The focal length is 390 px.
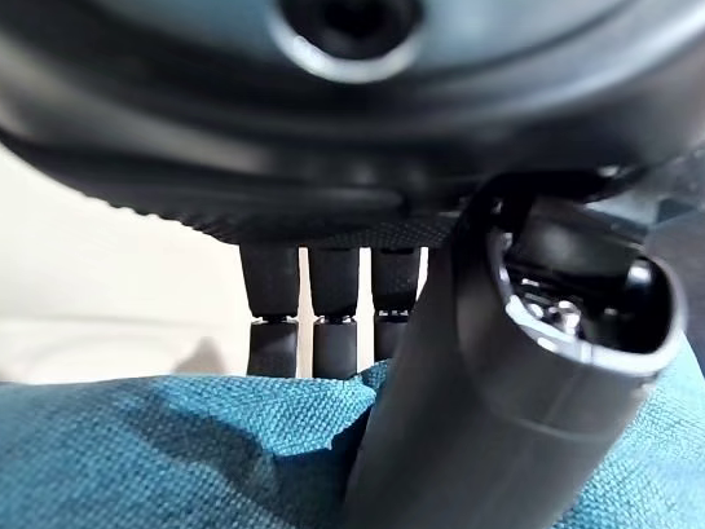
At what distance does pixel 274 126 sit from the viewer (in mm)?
56

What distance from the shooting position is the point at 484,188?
6.8cm

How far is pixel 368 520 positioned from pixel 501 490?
3.3cm

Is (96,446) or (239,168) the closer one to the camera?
(239,168)

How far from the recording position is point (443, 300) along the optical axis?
0.238 ft

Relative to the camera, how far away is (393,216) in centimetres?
7.9

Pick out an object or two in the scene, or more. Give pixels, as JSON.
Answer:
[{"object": "blue cloth", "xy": [148, 483]}]

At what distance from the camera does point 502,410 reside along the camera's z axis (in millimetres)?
63

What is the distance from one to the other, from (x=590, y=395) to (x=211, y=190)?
67 millimetres

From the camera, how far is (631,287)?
6.3 centimetres

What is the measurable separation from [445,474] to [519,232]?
0.048 m

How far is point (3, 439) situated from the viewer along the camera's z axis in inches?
4.14

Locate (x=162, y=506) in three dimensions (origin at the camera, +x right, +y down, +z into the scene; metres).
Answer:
(-0.044, 0.056, 0.091)

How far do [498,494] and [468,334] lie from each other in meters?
0.032

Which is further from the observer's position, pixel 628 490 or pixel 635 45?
pixel 628 490

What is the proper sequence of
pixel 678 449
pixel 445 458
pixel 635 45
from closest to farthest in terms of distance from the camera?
pixel 635 45, pixel 445 458, pixel 678 449

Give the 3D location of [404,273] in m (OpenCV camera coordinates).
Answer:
(0.018, 0.003, 0.135)

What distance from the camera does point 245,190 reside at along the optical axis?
0.213ft
